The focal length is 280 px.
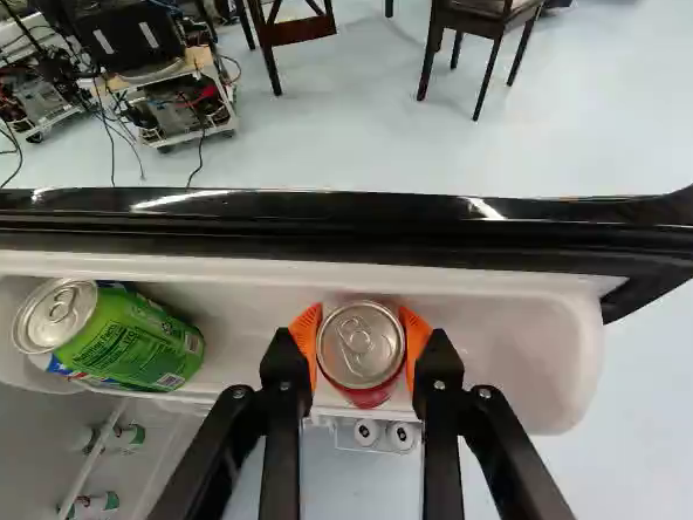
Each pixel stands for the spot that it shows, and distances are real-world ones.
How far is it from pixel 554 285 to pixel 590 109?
6.564 ft

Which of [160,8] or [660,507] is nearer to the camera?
[660,507]

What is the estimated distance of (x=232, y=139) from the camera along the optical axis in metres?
1.551

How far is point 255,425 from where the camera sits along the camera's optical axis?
0.115 m

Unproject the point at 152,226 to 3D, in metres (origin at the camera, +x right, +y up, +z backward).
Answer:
(-0.091, 0.015, -0.138)

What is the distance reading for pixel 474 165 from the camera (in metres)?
1.308

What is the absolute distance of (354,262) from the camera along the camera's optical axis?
13.9 cm

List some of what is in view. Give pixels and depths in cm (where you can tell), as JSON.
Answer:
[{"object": "red can", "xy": [361, 349], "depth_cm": 15.9}, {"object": "white door shelf", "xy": [494, 354]}, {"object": "green can", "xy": [136, 342], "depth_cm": 19.9}]

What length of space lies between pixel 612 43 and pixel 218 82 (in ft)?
8.539

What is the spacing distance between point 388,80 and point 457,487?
208.1 cm

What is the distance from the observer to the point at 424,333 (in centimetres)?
15.8

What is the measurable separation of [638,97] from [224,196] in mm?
2376

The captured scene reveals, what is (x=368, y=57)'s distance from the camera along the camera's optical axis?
1.945 metres

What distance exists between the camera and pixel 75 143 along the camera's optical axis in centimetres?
166.9

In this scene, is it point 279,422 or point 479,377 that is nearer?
point 279,422

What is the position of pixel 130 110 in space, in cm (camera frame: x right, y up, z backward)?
(-101.4, 70.2, -139.1)

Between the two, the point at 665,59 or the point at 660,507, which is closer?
the point at 660,507

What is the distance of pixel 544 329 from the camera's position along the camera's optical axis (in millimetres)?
150
